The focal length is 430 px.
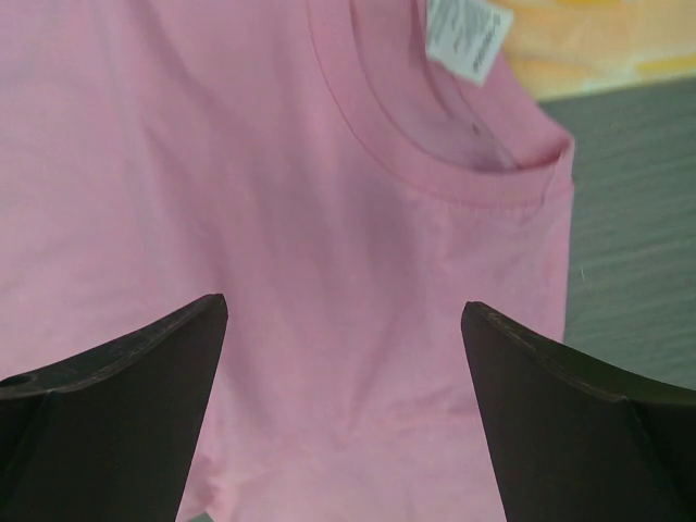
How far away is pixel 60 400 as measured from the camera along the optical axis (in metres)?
0.07

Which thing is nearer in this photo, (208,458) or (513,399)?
(513,399)

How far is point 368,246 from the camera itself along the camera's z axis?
0.22 meters

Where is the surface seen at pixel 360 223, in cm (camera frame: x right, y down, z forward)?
(0.5, -1.9, 21.9)

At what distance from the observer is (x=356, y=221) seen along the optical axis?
21.9cm

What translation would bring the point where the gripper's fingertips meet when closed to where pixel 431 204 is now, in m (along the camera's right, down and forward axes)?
(0.044, -0.046, 0.065)

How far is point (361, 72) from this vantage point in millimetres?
198

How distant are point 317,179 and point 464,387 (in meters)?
0.14

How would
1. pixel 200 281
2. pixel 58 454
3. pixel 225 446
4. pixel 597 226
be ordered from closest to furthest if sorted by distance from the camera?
1. pixel 58 454
2. pixel 597 226
3. pixel 200 281
4. pixel 225 446

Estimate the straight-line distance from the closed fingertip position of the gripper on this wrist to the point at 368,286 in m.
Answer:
0.08

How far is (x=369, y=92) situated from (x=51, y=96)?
0.536 feet

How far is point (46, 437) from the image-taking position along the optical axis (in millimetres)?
63

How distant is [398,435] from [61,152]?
0.24m

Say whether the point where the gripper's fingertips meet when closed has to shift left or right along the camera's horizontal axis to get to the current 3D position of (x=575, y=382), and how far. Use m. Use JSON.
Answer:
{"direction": "right", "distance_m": 0.045}

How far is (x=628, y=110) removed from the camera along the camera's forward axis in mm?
197

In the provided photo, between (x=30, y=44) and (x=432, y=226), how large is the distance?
222mm

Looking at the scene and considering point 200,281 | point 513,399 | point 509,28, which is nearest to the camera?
point 513,399

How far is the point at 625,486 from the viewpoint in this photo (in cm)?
6.6

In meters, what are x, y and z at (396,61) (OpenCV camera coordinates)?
(0.021, -0.091, 0.194)

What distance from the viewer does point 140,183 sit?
22.2cm

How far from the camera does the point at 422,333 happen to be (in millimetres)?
228

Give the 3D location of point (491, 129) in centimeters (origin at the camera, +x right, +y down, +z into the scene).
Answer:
(6.7, -6.2, 20.2)

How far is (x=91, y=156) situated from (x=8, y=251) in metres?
0.08

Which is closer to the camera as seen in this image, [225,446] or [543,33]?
[543,33]

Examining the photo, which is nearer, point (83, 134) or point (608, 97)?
point (608, 97)

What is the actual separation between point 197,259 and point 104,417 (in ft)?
0.53

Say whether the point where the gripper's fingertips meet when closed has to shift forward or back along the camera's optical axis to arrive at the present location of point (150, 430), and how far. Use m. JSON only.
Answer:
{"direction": "back", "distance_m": 0.054}
